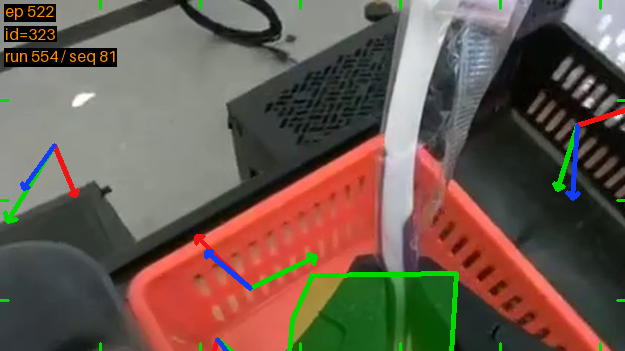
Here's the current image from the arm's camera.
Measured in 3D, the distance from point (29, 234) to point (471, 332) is 623 mm.
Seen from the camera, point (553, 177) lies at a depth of 244 mm.
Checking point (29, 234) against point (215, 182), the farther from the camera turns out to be point (215, 182).
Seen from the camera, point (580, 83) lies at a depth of 226 mm.
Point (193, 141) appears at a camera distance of 1257 mm.
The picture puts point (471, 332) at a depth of 68 mm.
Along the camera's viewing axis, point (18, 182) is 1194 mm out.
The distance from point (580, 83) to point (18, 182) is 1267 mm.
